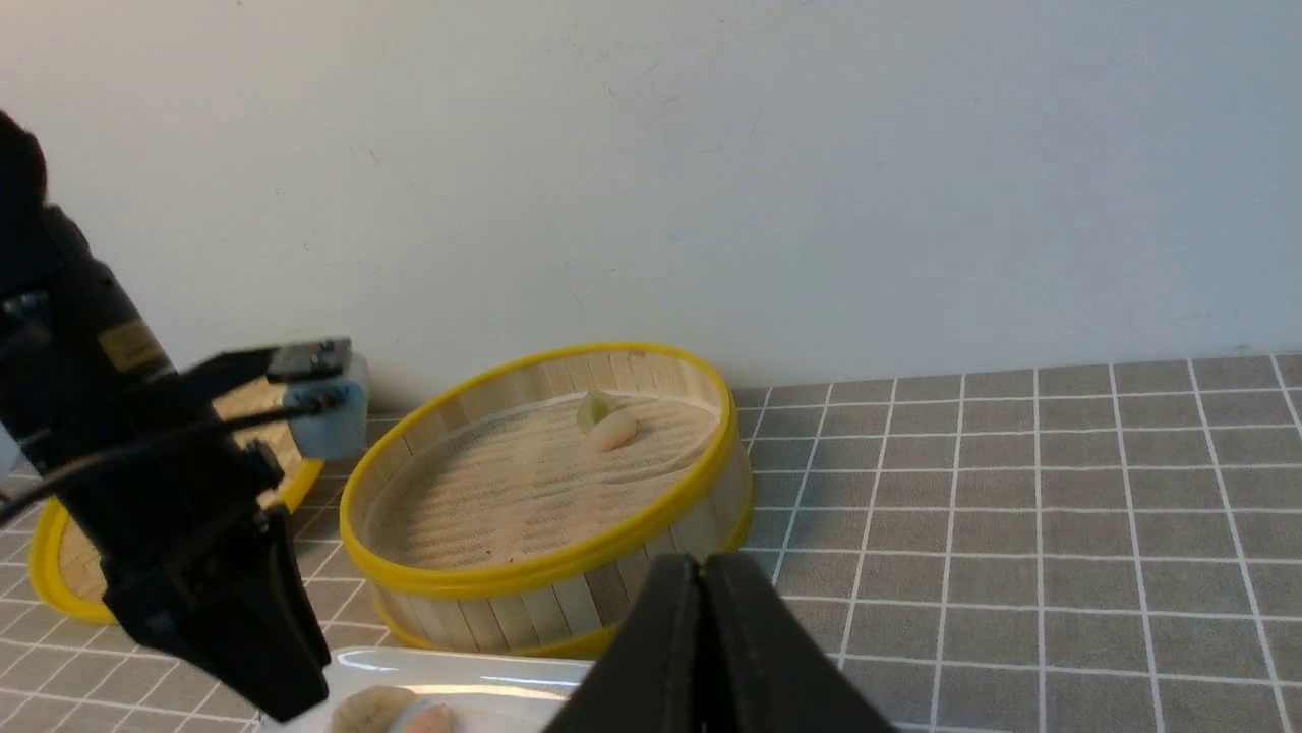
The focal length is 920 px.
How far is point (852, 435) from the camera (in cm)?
64.9
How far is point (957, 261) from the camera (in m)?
0.639
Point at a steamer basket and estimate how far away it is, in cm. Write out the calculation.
Location: (509, 525)
Edge pixels: (374, 599), (735, 413)
Size in the image = √((735 - 374)² + (599 - 413)²) = 406 px
Physical size ≈ 24.3 cm
Depth = focal length × physical size / size in the image = 920 × 24.3 / 406 = 55.1 cm
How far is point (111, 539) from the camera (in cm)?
33.0
